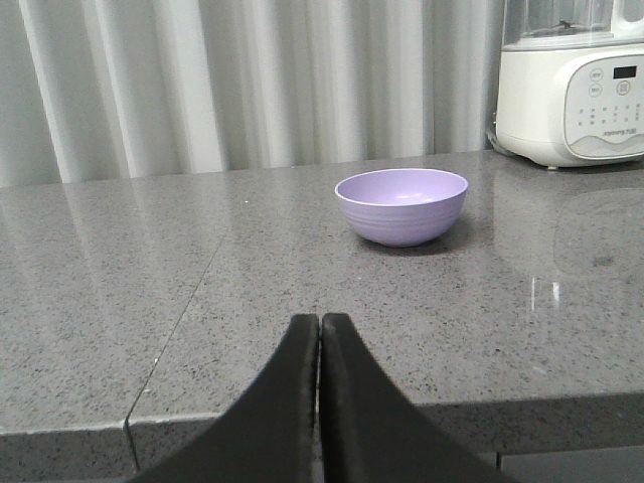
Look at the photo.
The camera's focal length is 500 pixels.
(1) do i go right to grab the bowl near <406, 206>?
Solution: yes
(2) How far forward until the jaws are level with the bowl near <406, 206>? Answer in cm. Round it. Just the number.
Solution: 33
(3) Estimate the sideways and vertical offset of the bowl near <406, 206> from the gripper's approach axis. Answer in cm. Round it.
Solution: right 8, then down 8
